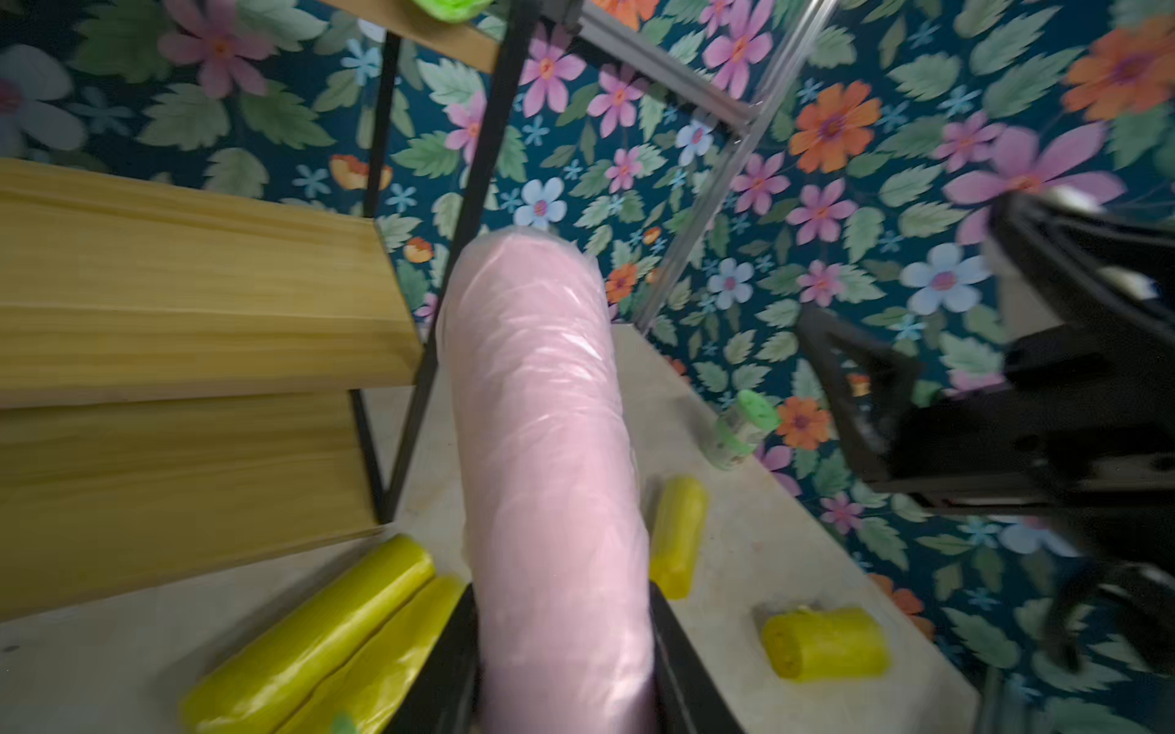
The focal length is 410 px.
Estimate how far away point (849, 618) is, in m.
0.443
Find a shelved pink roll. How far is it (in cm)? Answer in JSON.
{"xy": [557, 539], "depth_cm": 7.4}
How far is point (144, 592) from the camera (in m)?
0.270
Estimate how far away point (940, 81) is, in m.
0.546
